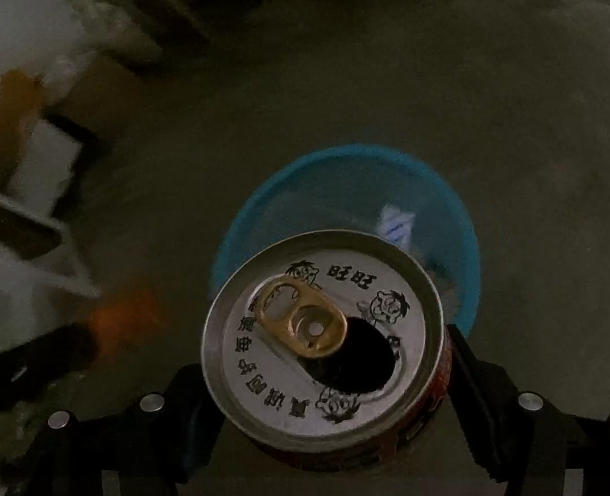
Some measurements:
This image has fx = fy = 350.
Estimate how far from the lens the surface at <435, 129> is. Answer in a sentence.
I'd say 17.9 inches.
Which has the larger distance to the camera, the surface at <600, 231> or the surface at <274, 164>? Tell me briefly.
The surface at <274, 164>, I'd say.
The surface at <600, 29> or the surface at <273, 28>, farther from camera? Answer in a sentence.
I think the surface at <273, 28>.
